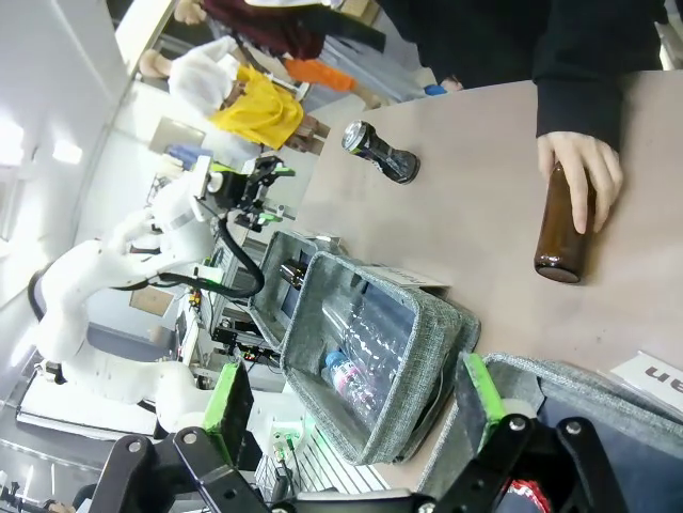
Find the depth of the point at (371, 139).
58.9cm
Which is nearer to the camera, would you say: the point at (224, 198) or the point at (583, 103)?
the point at (583, 103)
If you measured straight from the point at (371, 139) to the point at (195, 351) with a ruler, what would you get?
206.8cm
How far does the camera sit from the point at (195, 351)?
226.3cm
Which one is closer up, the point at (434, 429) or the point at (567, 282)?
the point at (567, 282)
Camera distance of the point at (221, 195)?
72.0cm
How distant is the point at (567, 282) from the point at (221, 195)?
61.3cm
